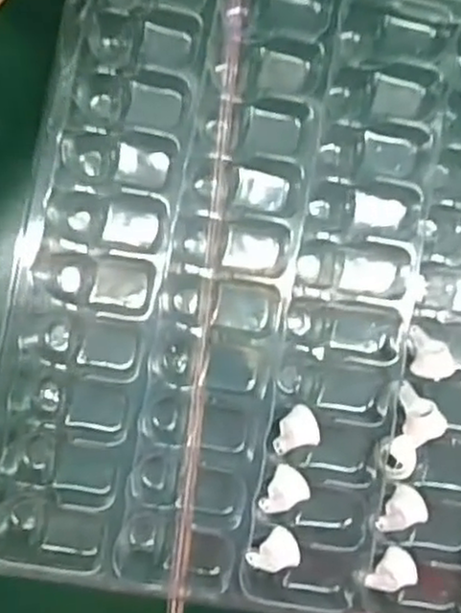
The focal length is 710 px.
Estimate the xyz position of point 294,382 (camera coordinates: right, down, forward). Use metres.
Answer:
(0.027, 0.032, 0.304)

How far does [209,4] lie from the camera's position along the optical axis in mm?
282

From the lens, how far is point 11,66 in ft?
1.120

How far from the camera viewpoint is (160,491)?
29.4 centimetres

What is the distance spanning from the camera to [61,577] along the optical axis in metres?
0.271

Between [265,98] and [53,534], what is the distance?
192 mm

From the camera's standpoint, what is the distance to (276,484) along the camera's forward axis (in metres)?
0.283

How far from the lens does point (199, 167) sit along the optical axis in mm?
301

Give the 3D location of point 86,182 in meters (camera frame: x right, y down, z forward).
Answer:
(-0.057, -0.049, 0.282)

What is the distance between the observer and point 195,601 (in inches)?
11.87

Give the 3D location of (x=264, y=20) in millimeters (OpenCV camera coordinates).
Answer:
(14, -118, 293)

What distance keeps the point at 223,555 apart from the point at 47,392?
9.7 cm

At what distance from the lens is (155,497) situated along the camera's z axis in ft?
0.961

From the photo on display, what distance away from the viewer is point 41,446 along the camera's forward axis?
29.6cm
